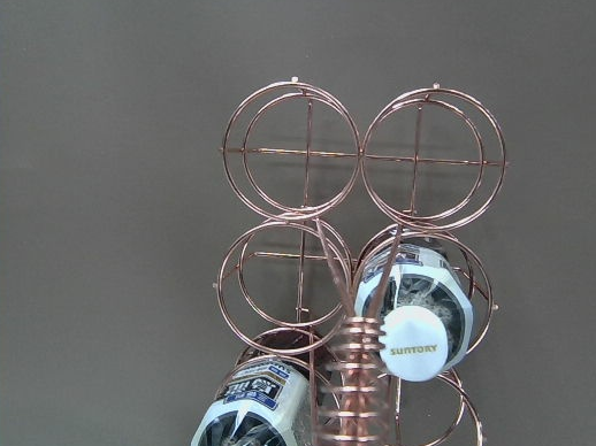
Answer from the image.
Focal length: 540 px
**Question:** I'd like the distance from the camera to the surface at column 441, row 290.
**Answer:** Approx. 283 mm

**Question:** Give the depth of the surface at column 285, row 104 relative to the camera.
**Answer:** Approx. 455 mm

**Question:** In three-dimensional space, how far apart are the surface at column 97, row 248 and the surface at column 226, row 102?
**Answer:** Approx. 174 mm

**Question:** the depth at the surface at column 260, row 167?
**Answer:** Approx. 461 mm

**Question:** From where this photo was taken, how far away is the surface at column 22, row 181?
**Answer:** Approx. 485 mm

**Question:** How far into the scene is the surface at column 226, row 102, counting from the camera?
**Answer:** Approx. 460 mm

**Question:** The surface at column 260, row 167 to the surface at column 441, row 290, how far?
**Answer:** Approx. 224 mm

